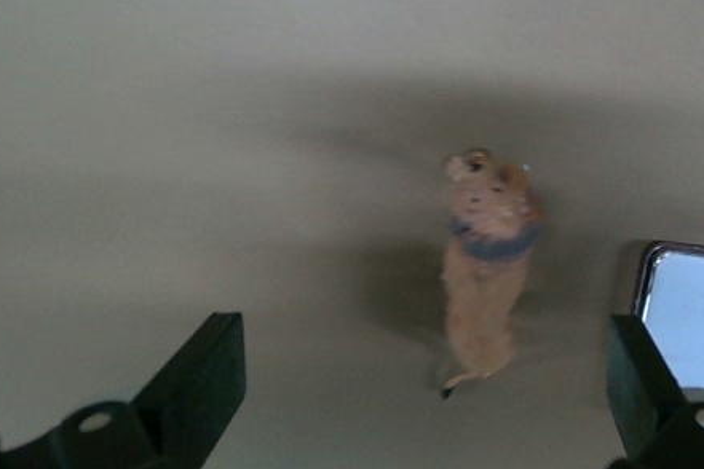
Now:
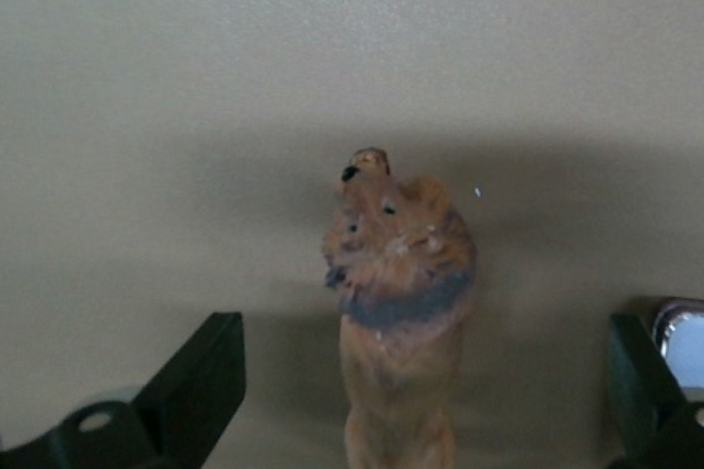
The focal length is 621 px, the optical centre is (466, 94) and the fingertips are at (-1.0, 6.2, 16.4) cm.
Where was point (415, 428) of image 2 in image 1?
[498, 320]
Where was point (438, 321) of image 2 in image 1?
[523, 254]
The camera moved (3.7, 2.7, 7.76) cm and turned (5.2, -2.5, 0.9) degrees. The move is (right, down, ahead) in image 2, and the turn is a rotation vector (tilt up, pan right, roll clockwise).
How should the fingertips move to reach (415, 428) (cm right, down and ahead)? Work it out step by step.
Same point in image 1: (498, 320)
Lens distortion: small
With the camera's turn undone = (498, 320) rotated by (-5.2, 2.5, -0.9) degrees = (531, 386)
Disparity in x = 531 - 415 = 116 px
Pixels from centre = 531 - 466 = 65 px
Depth = (focal length * move right - pixels from centre * move ahead) / disparity = (621 * 3.7 - 65 * 7.76) / 116 = (2297.7 - 504.4) / 116 = 1793.3 / 116 = 15.5 cm
Right of the camera = (x - centre x) * depth / focal length = (415 - 466) * 15.5 / 621 = -1.3 cm
Down from the camera = (y - centre y) * depth / focal length = (428 - 94) * 15.5 / 621 = 8.3 cm
From the fingertips = (right, down, depth) - fingertips = (-1.3, 8.3, 15.5) - (-1.0, 6.2, 16.4) = (-0.3, 2.1, -0.9) cm
Between the fingers? no
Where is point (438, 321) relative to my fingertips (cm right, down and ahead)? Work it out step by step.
Same point in image 1: (523, 254)
Lens distortion: small
With the camera's turn undone = (523, 254) rotated by (-5.2, 2.5, -0.9) degrees = (556, 316)
Disparity in x = 556 - 438 = 118 px
Pixels from centre = 556 - 466 = 90 px
Depth = (focal length * move right - pixels from centre * move ahead) / disparity = (621 * 3.7 - 90 * 7.76) / 118 = (2297.7 - 698.4) / 118 = 1599.3 / 118 = 13.6 cm
Right of the camera = (x - centre x) * depth / focal length = (438 - 466) * 13.6 / 621 = -0.6 cm
Down from the camera = (y - centre y) * depth / focal length = (321 - 94) * 13.6 / 621 = 5.0 cm
From the fingertips = (right, down, depth) - fingertips = (-0.6, 5.0, 13.6) - (-1.0, 6.2, 16.4) = (0.4, -1.2, -2.8) cm
Between the fingers? maybe
